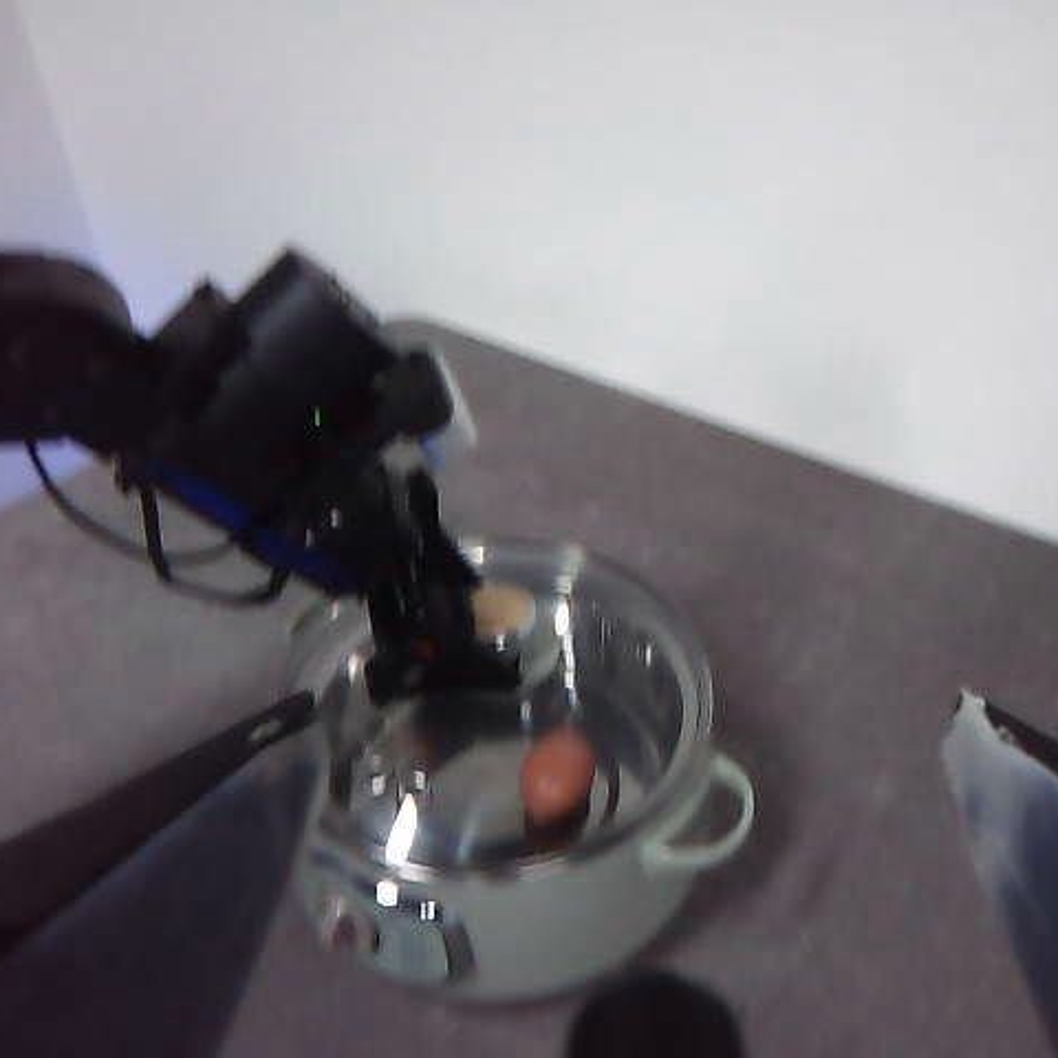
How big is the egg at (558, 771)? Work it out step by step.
Physical span: about 5.4 cm
Edge pixels: (558, 730), (558, 823)
Span in the image = 823 - 730 = 93 px
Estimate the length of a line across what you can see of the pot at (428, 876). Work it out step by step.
Physical span: about 26.1 cm
Edge pixels: (521, 542), (526, 996)
Span in the image = sqrt((526 - 521)^2 + (996 - 542)^2) = 454 px
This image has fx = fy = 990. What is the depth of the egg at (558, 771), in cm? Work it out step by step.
Distance = focal length * physical span / span in the image = 990 * 5.4 / 93 = 57.5 cm
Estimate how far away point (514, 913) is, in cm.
47.3
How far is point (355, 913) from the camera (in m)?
0.481
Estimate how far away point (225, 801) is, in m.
0.101
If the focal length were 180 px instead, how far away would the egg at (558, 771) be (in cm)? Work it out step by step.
Distance = focal length * physical span / span in the image = 180 * 5.4 / 93 = 10.5 cm
